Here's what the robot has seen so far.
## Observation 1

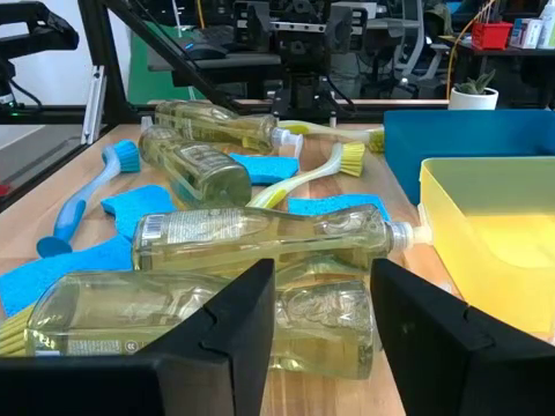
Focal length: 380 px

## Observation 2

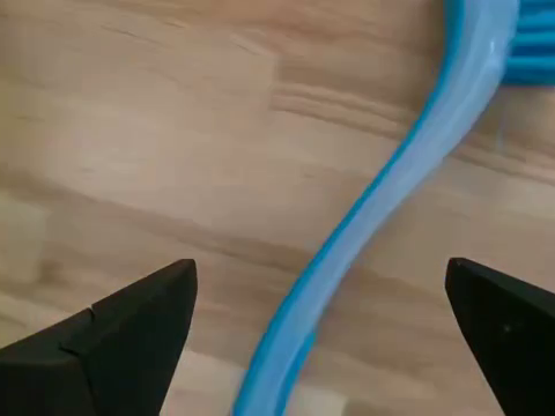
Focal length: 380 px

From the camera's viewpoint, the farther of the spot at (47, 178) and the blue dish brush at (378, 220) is the spot at (47, 178).
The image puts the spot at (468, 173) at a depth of 13 cm.
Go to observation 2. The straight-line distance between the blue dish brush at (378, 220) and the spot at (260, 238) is 4 cm.
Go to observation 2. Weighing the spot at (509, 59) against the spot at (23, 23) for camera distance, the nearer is the spot at (509, 59).
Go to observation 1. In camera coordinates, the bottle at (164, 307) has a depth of 20 cm.
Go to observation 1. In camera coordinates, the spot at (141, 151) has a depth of 54 cm.
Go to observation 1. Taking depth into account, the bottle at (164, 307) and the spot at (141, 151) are 39 cm apart.
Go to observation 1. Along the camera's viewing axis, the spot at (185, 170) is 40 cm out.
